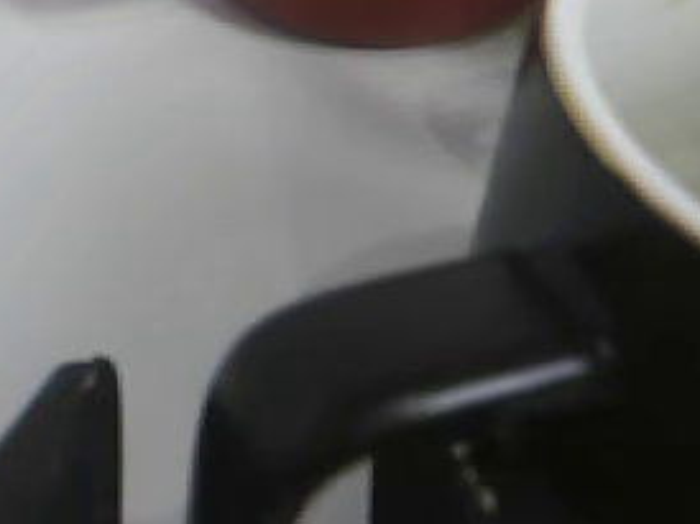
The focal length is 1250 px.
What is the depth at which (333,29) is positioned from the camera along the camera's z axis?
9.90 inches

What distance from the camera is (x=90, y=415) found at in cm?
10.3

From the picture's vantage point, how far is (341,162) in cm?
22.8

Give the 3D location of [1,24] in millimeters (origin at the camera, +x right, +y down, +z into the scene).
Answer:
(-74, -50, 257)

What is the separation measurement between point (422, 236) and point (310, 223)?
19 mm

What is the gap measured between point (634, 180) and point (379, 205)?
124 mm

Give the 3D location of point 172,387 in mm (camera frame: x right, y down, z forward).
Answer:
(-26, 18, 186)

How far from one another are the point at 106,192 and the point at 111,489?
11.5 centimetres

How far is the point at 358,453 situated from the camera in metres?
0.098

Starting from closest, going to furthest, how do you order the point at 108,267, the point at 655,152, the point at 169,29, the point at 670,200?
the point at 670,200
the point at 655,152
the point at 108,267
the point at 169,29

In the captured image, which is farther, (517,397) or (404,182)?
(404,182)

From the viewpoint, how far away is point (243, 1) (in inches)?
10.19

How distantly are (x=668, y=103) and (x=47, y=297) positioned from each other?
100 millimetres

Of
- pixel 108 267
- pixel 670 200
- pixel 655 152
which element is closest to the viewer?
pixel 670 200

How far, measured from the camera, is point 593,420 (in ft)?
0.339

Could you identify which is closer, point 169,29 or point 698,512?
point 698,512

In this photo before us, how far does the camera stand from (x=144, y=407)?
18.3 centimetres

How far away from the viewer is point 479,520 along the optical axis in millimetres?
92

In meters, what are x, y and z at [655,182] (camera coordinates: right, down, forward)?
(0.022, -0.006, 0.096)

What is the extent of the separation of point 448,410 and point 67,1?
19.3cm

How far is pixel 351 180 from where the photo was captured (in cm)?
22.4

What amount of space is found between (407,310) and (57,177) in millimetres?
132

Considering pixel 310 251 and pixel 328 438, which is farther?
pixel 310 251
